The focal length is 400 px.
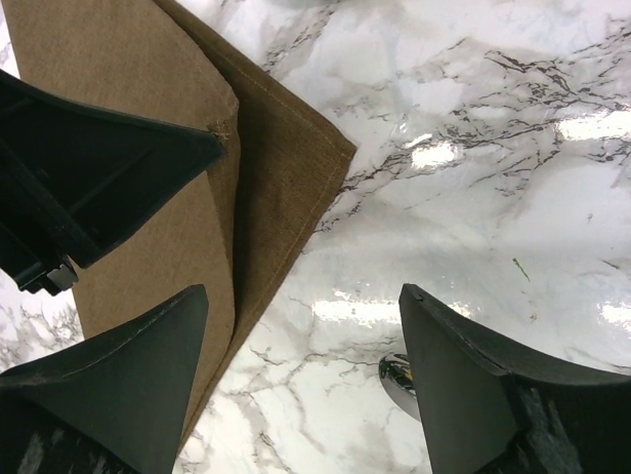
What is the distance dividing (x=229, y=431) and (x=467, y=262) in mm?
246

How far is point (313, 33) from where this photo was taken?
0.239 meters

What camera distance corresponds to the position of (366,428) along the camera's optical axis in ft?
0.863

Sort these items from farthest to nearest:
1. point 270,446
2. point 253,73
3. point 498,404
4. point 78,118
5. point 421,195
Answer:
point 270,446 > point 253,73 > point 421,195 > point 78,118 > point 498,404

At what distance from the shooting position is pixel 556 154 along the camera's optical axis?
0.607 ft

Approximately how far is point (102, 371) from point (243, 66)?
23.6 centimetres

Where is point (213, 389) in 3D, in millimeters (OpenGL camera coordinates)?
(-85, -128, -335)

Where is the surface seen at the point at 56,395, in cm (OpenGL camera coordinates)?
(-4.1, -2.5, -6.4)

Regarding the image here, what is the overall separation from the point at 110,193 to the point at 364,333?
164mm

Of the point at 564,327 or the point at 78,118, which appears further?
the point at 564,327

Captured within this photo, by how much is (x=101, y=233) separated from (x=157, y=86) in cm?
17.5

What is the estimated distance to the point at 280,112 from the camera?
0.258 m

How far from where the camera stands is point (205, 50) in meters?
0.282

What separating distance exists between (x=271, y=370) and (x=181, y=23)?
0.857 feet

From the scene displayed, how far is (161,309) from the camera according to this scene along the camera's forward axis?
0.116m

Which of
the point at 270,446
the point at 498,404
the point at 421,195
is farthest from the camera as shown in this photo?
the point at 270,446

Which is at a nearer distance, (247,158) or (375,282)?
(375,282)

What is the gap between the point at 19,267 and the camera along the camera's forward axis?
14.0 cm

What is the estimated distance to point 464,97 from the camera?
0.662ft

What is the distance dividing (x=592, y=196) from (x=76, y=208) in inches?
8.75

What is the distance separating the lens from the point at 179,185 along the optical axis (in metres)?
0.194

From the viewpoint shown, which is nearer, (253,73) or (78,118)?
(78,118)

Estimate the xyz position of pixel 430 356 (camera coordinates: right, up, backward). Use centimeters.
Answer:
(3.2, -3.3, -11.0)
